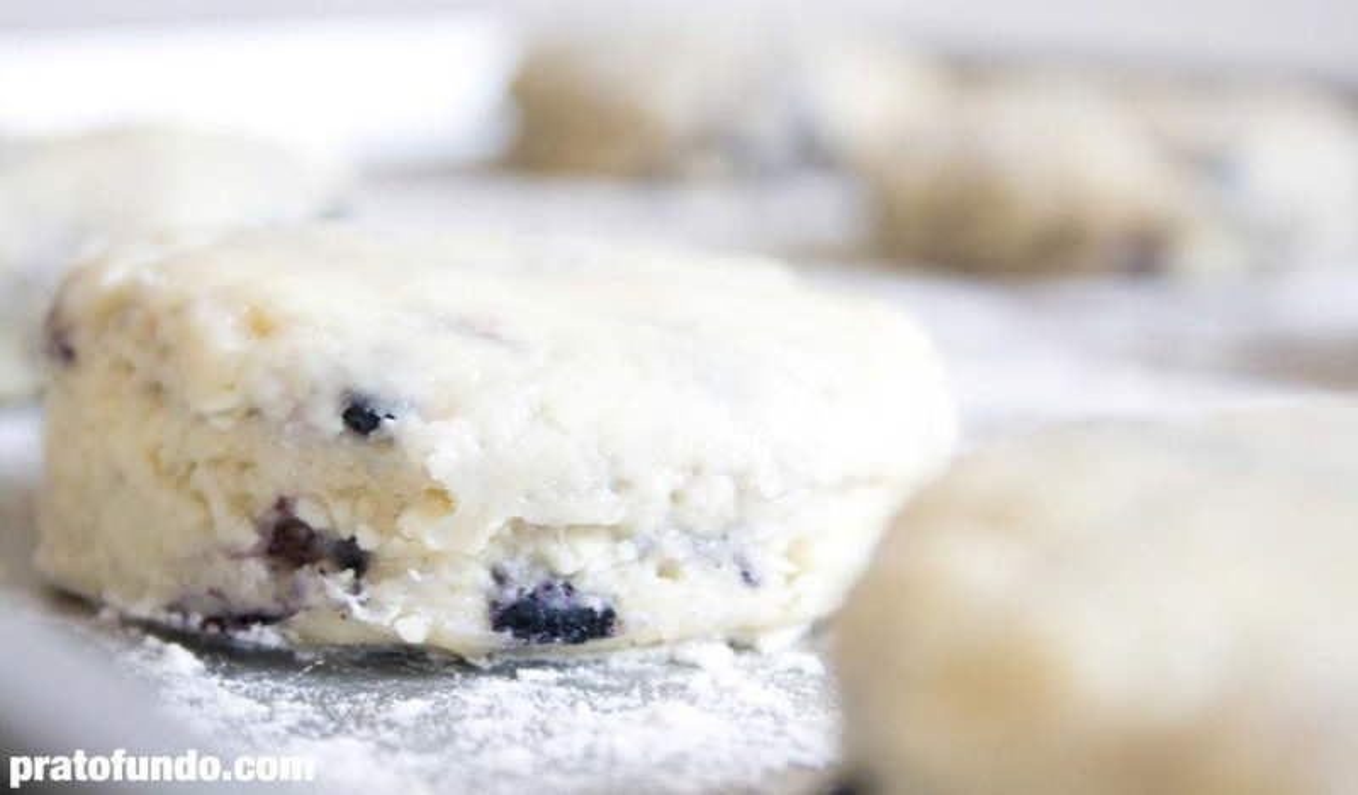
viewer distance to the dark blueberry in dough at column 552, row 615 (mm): 226
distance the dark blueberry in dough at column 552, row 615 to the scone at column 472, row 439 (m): 0.014
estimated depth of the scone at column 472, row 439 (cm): 22.2
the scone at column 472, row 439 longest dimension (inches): 2.5
